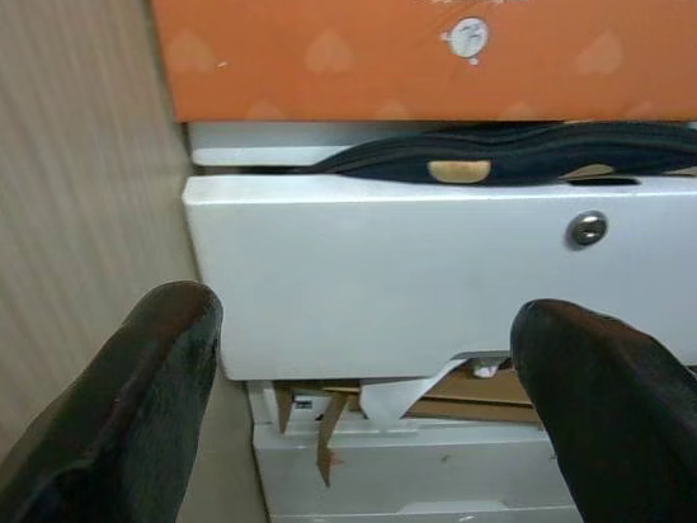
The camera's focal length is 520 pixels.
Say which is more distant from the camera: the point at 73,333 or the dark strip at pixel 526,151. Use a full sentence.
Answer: Ranking the point at 73,333 and the dark strip at pixel 526,151 by depth, the farther comes out as the dark strip at pixel 526,151.
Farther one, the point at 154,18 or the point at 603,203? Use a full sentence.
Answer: For the point at 154,18 versus the point at 603,203, the deeper object is the point at 603,203.
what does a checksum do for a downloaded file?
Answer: It lets you check that the file wasn't corrupted or changed.
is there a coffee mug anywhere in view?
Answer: No, no mug in view.
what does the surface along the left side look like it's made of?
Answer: It looks like wood or a wood-grain laminate.
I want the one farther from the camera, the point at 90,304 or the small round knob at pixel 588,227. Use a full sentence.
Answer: Of the point at 90,304 and the small round knob at pixel 588,227, the one with the larger depth is the small round knob at pixel 588,227.
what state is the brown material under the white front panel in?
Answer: It looks torn, with ragged pieces hanging down.
